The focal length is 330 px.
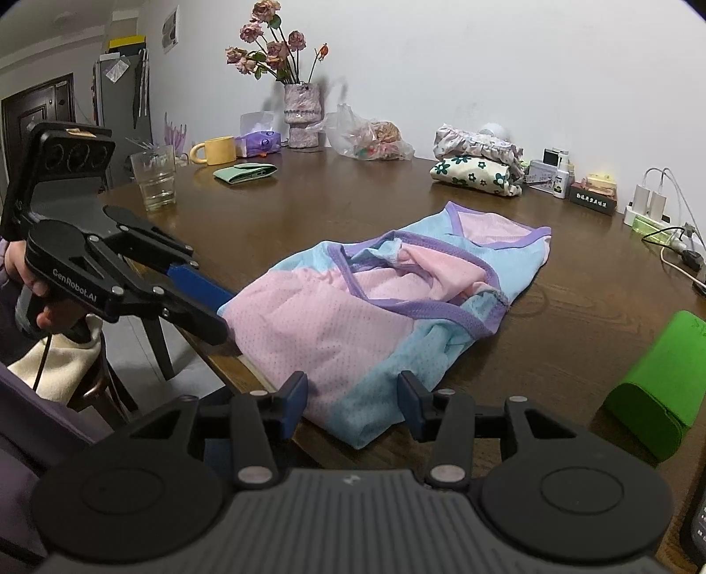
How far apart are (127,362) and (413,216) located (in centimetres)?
136.3

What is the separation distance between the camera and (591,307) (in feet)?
0.78

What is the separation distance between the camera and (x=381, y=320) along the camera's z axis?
0.600 ft

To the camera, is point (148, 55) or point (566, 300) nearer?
point (566, 300)

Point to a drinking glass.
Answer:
[155,181]

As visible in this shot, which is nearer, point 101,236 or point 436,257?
point 101,236

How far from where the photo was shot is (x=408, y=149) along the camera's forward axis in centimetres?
81.7

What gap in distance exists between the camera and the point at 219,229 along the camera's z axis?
0.39m

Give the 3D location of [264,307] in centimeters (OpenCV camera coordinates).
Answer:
(-5.4, 0.4, 19.5)

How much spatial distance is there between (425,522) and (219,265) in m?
0.31

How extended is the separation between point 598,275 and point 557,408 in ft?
0.73

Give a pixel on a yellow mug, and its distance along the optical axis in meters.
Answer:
(216, 150), 0.854 meters

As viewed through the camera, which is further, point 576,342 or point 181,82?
point 181,82

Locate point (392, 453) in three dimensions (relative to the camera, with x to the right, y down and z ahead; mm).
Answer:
(18, 72, 143)

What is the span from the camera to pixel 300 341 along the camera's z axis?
6.91 inches

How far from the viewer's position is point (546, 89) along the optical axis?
0.56 m

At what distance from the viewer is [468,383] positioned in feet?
0.58

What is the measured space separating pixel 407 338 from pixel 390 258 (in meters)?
0.09

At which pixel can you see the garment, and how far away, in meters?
[375,305], 0.188 meters

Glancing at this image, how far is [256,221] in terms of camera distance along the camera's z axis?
1.343 feet
